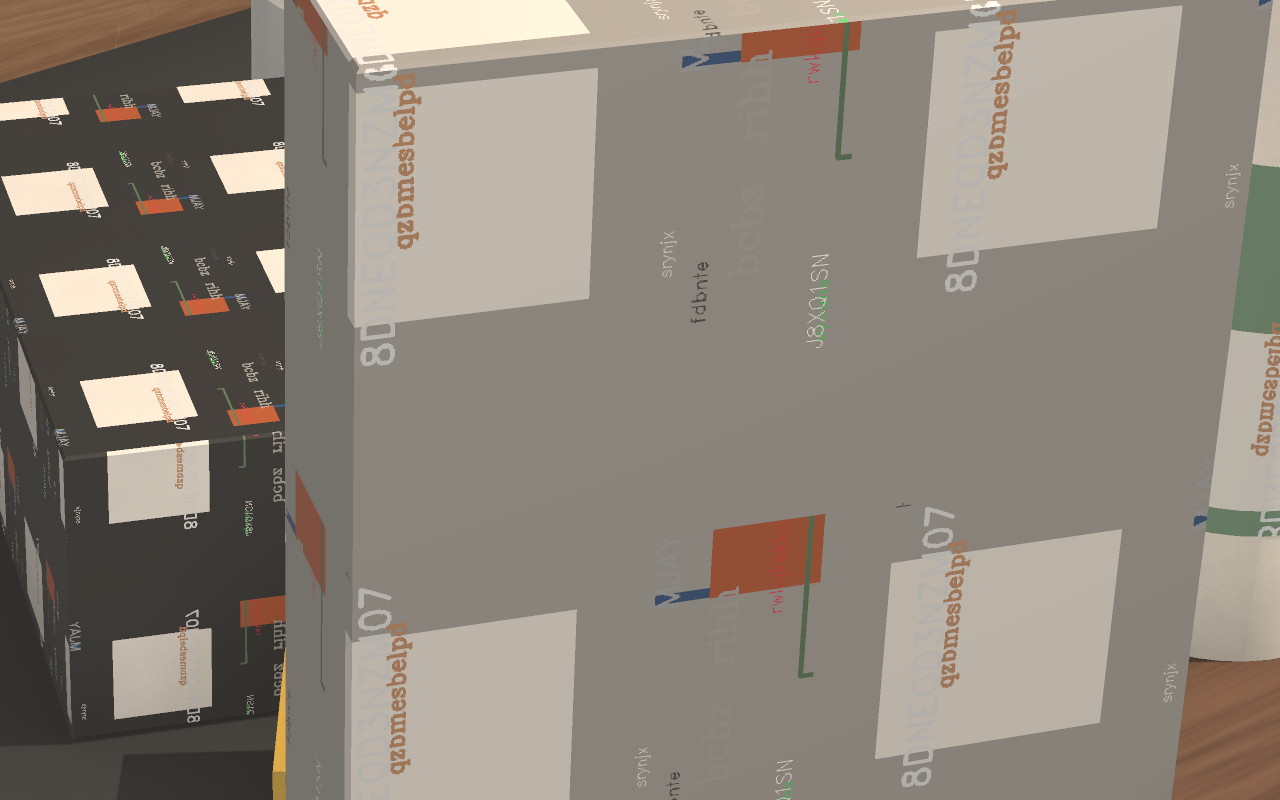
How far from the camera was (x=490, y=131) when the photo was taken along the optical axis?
0.798m

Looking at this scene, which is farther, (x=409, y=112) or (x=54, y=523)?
(x=54, y=523)

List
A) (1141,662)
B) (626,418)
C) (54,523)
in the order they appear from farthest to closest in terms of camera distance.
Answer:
1. (54,523)
2. (1141,662)
3. (626,418)

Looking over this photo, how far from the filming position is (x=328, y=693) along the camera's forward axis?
0.873m

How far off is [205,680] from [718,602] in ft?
0.807

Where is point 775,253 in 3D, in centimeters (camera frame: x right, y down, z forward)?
(2.7, -2.9, 83.3)

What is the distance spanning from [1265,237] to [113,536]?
304mm

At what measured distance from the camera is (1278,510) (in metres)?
1.107

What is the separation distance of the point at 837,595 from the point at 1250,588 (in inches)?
10.55

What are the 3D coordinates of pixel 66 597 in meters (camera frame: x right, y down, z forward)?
(-0.146, 0.050, 1.055)

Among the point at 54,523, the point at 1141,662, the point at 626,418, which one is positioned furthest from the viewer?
the point at 54,523

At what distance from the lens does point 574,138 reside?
31.67 inches

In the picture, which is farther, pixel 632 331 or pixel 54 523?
pixel 54 523

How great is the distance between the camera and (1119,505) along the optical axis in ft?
2.931

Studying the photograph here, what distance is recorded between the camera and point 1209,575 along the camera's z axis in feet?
3.667

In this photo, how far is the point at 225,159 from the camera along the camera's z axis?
117.9 cm

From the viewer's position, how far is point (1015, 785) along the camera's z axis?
923 millimetres

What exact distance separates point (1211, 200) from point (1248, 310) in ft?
0.721

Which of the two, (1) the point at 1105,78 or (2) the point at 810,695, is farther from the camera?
(2) the point at 810,695

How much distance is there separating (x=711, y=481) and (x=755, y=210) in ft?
0.204

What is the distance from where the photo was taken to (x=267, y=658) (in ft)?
3.545

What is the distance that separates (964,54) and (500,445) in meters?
0.121

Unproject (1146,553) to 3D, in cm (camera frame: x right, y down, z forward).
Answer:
(11.0, 3.3, 90.2)
